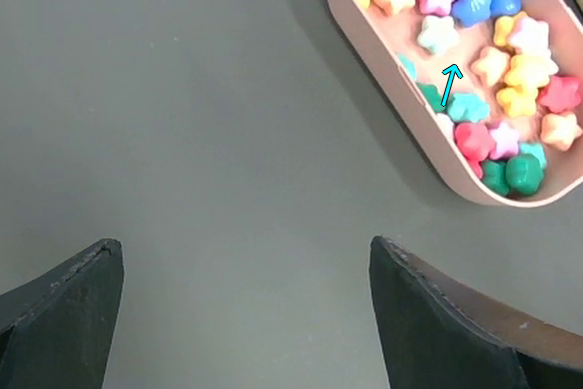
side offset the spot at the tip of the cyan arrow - Right: 13 cm
